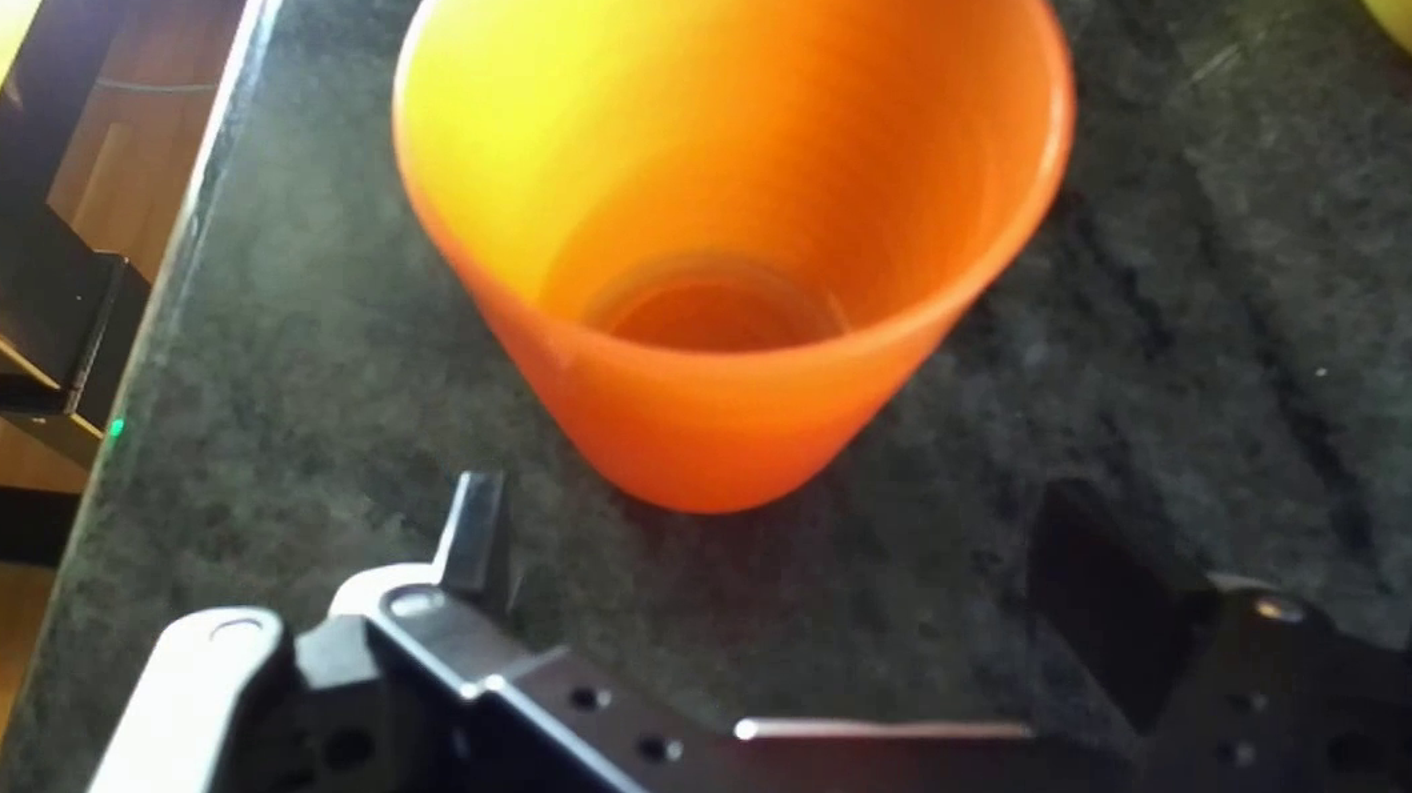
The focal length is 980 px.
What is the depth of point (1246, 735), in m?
0.087
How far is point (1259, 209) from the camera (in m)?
0.195
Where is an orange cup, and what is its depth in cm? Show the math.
Pixel: (718, 427)
Edges: (419, 220), (1042, 220)
Size in pixels = 1042 − 419 = 623 px
Physical size ≈ 6.6 cm
Distance from the camera = focal length × physical size / size in pixels = 980 × 6.6 / 623 = 10.4 cm
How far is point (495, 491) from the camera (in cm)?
14.8
